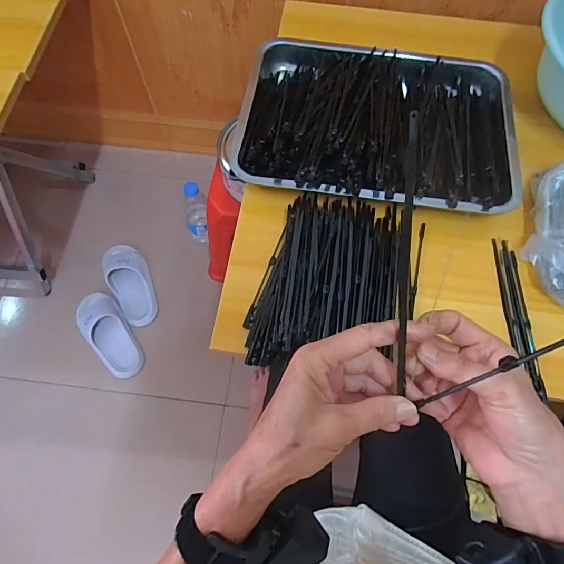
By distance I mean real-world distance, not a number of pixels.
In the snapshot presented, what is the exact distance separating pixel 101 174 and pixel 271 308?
94.9 cm

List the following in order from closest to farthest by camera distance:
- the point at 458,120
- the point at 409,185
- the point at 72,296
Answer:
the point at 409,185 → the point at 458,120 → the point at 72,296

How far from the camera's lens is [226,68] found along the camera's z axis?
2.864 feet

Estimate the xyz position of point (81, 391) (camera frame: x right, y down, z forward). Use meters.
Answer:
(-0.452, 0.248, 0.880)

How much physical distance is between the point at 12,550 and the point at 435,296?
0.93 m

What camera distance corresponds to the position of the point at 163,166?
3.898 feet

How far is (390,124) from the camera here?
0.48m

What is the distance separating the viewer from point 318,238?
44.4cm

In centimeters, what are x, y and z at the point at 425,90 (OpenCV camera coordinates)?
(19.1, -25.4, 51.8)

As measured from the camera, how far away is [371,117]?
48.3 cm

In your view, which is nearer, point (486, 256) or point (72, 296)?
point (486, 256)

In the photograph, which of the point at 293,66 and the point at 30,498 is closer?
the point at 293,66

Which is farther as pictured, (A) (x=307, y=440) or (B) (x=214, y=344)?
(B) (x=214, y=344)

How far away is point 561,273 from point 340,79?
353 mm

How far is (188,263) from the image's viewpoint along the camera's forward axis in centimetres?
104.2

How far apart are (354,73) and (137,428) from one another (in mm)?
819

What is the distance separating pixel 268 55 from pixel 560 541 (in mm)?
598

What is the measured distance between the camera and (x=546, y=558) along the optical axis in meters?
0.23

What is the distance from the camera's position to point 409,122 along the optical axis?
0.49 m

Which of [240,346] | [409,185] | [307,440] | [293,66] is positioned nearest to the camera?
[307,440]

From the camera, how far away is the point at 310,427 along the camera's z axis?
0.23 meters

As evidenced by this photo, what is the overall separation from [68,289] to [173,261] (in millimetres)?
278

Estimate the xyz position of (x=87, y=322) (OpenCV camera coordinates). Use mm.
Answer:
(-443, 92, 888)
